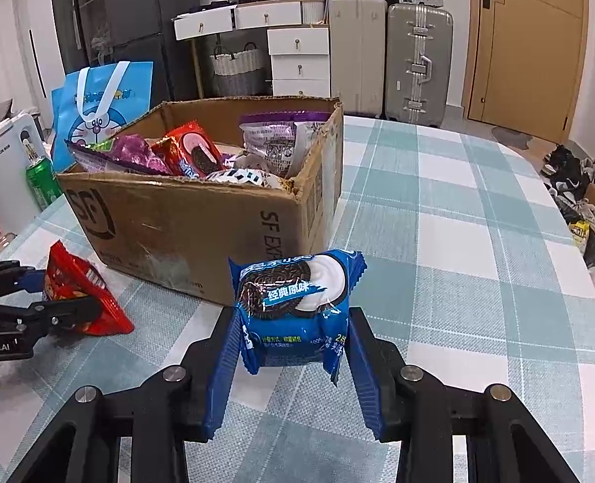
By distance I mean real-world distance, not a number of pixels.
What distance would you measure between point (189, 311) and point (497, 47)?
2.289 meters

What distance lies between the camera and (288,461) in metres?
0.133

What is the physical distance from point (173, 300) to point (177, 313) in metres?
0.013

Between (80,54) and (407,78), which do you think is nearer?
(407,78)

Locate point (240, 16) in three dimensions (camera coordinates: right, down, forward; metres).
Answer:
(-0.317, -1.279, 1.376)

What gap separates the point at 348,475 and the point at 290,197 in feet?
0.478

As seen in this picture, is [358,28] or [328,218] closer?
[328,218]

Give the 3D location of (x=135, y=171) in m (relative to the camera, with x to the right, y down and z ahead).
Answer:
(-0.104, -0.045, 0.175)

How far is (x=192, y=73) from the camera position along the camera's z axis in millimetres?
1872

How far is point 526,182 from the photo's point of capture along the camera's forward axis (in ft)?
1.118

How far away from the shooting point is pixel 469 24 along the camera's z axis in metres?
1.388

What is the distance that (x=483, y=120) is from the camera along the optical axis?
70.03 inches

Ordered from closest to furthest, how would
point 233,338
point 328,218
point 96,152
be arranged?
point 233,338, point 96,152, point 328,218

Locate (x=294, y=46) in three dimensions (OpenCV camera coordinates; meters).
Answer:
(-0.012, -1.076, 1.452)

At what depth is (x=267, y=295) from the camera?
113 mm

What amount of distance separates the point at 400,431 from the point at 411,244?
0.698 feet

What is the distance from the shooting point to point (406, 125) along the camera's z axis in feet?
1.562

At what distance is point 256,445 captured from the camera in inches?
5.55

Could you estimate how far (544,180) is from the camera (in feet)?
3.619

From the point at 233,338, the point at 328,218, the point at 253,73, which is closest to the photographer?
the point at 233,338

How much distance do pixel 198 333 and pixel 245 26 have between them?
1786 millimetres

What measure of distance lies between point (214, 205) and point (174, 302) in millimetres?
110

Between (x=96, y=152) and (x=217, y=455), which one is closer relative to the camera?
(x=217, y=455)
